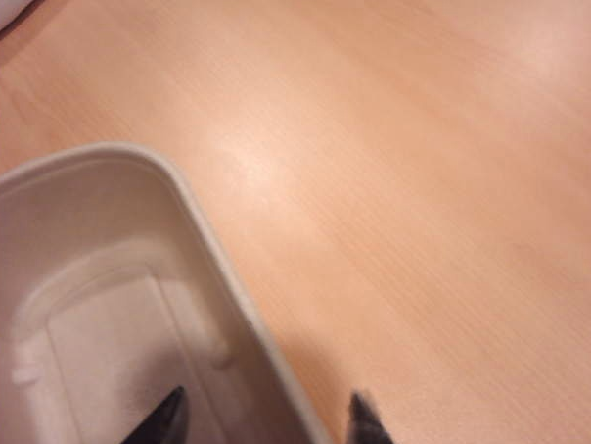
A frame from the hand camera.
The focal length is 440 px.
Determine the distance from pixel (x=570, y=284) to pixel (x=278, y=257). Measure in meters.
0.130 m
Order pixel (x=570, y=284) and pixel (x=141, y=435) by distance to the camera: which is closest?
pixel (x=141, y=435)
Give an estimate of the distance between pixel (x=101, y=209) and pixel (x=586, y=272). Measure in meters.
0.218 m
